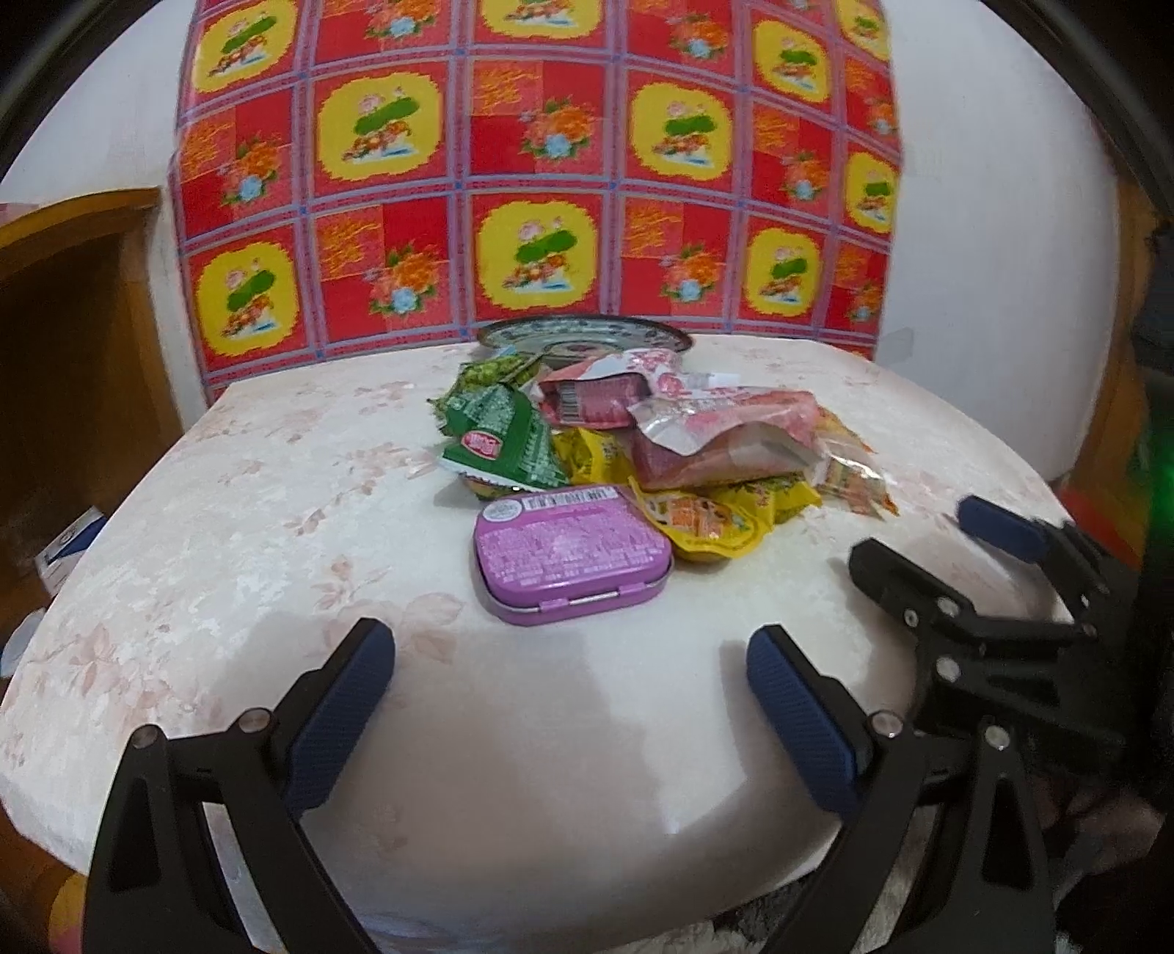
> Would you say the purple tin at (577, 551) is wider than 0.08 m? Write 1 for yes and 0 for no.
0
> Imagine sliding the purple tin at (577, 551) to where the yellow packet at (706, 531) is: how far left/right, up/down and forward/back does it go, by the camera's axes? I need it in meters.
0.041 m right, 0.005 m up, 0.008 m forward
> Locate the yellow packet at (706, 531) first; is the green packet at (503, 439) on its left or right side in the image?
left
